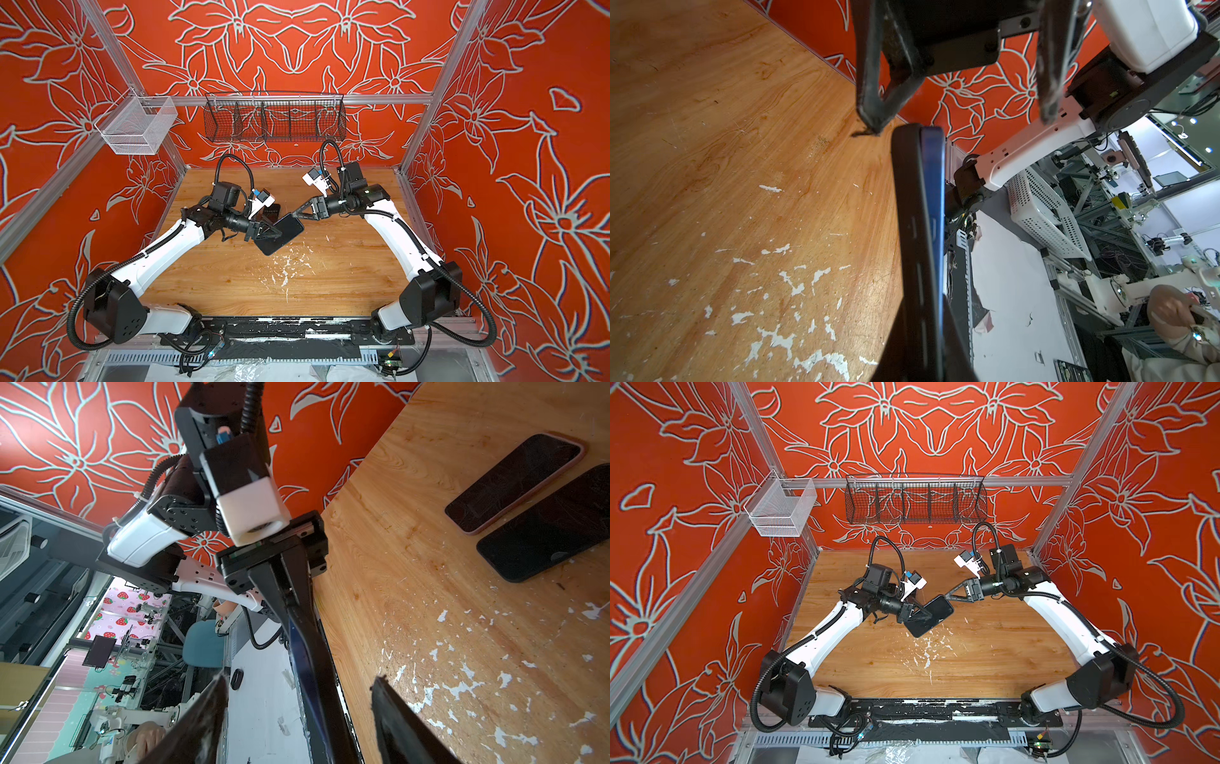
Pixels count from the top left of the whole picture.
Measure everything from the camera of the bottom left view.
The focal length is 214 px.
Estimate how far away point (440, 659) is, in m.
0.32
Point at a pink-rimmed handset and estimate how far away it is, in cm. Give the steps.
Location: (515, 483)
Edge pixels: (501, 460), (528, 498)
Size in the image = √((528 - 501)² + (498 - 460)²) = 47 px
Real size ≈ 7.3 cm
Distance = focal length · real size / size in the image = 214 · 7.3 / 47 = 33.2 cm
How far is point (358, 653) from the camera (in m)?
0.43
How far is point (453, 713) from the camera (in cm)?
28.4
